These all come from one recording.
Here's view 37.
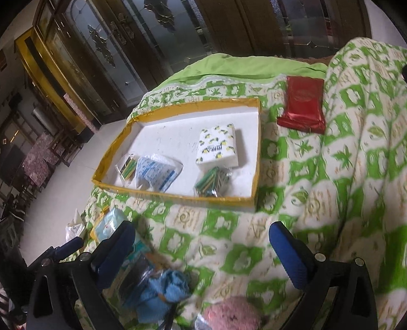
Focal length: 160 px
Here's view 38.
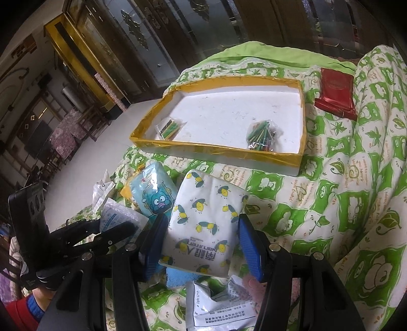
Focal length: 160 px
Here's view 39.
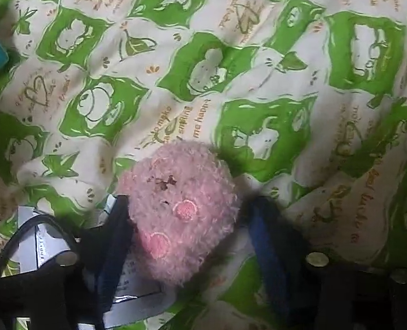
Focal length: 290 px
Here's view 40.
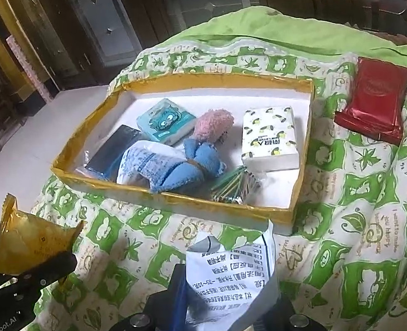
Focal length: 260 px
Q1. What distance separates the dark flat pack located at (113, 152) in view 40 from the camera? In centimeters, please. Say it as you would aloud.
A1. Thirty centimetres.

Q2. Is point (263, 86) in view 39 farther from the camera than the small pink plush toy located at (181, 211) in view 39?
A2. Yes.

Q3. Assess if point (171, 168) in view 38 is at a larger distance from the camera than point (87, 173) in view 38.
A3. No.

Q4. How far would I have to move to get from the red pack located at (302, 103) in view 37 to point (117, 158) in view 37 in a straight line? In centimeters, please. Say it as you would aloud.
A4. Thirty-eight centimetres.

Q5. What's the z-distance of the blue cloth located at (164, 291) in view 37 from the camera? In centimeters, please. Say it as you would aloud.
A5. Thirteen centimetres.

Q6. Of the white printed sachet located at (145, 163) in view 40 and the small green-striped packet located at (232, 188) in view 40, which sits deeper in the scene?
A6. The white printed sachet.

